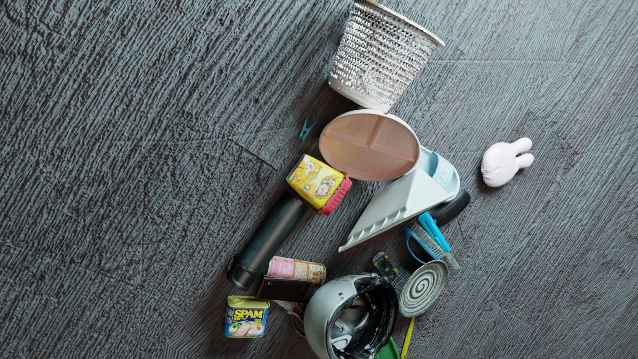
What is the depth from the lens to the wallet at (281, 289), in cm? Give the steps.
Edges: (258, 287), (313, 292)
Physical size across the view ~ 13.2 cm
Size in pixels = sqrt((313 - 258)**2 + (292 - 287)**2) = 55 px
Focal length ~ 460 px
Depth = focal length * physical size / size in pixels = 460 * 13.2 / 55 = 110.4 cm
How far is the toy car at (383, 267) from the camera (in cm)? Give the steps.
Edges: (375, 254), (394, 280)
Physical size across the view ~ 8.3 cm
Size in pixels = sqrt((394 - 375)**2 + (280 - 254)**2) = 32 px
Depth = focal length * physical size / size in pixels = 460 * 8.3 / 32 = 119.3 cm
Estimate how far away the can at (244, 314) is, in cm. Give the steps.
Edges: (225, 315), (267, 315)
Physical size across the view ~ 10.0 cm
Size in pixels = 267 - 225 = 42 px
Depth = focal length * physical size / size in pixels = 460 * 10.0 / 42 = 109.5 cm
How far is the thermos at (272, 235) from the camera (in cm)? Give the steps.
Edges: (300, 198), (233, 284)
Physical size across the view ~ 25.3 cm
Size in pixels = sqrt((300 - 233)**2 + (284 - 198)**2) = 109 px
Depth = focal length * physical size / size in pixels = 460 * 25.3 / 109 = 106.8 cm
